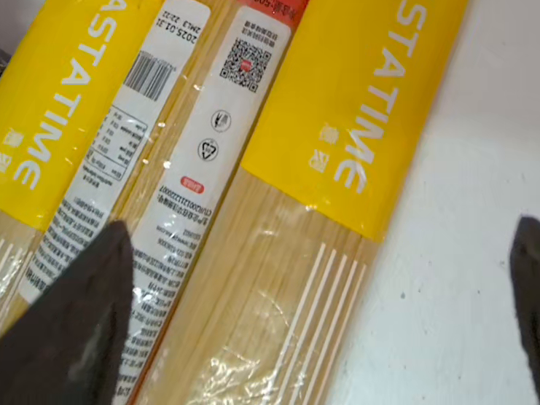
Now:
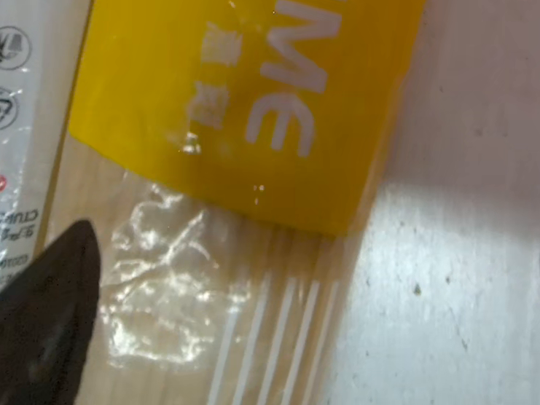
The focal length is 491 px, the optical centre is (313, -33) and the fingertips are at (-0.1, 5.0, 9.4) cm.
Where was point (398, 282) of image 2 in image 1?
[394, 288]
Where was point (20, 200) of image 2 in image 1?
[208, 200]
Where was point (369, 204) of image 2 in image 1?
[386, 231]
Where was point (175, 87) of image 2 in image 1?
[303, 150]
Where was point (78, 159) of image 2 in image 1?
[242, 182]
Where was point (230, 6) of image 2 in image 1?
[335, 116]
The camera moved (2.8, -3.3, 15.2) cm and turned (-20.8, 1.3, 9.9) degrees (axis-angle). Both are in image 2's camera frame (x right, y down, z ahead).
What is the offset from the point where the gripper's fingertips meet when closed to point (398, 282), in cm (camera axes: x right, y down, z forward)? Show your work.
Match in image 1: (394, 288)
Lens distortion: small
Corrected for the turn = (394, 288) rotated by (20.8, -1.3, -9.9) degrees = (404, 60)
Parallax in y = 60 − 282 = -222 px
Pixels from centre = 60 − (-33) = 93 px
Depth = (focal length × move down − pixels from centre × move ahead) ÷ parallax = (491 × (-3.3) − 93 × 15.2) ÷ (-222) = (-1620.3 − 1413.6) ÷ (-222) = -3033.9 ÷ (-222) = 13.7 cm
Right of the camera ≈ 2.4 cm
Down from the camera ≈ 8.3 cm
Offset = (right, down, depth) − fingertips = (2.4, 8.3, 13.7) − (-0.1, 5.0, 9.4) = (2.5, 3.3, 4.3) cm
If I closed now, would that point be between the fingertips? no
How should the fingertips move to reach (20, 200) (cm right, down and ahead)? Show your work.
Match in image 1: (208, 200)
Lens distortion: small
Corrected for the turn = (208, 200) rotated by (20.8, -1.3, -9.9) degrees = (230, 21)
Parallax in x = 230 − 20 = 210 px
Pixels from centre = 230 − 313 = -83 px
Depth = (focal length × move right − pixels from centre × move ahead) ÷ parallax = (491 × 2.8 − (-83) × 15.2) ÷ 210 = (1374.8 − (-1261.6)) ÷ 210 = 2636.4 ÷ 210 = 12.6 cm
Right of the camera ≈ -7.6 cm
Down from the camera ≈ 5.6 cm
Offset = (right, down, depth) − fingertips = (-7.6, 5.6, 12.6) − (-0.1, 5.0, 9.4) = (-7.5, 0.6, 3.2) cm
If I closed now, would that point be between the fingertips? no
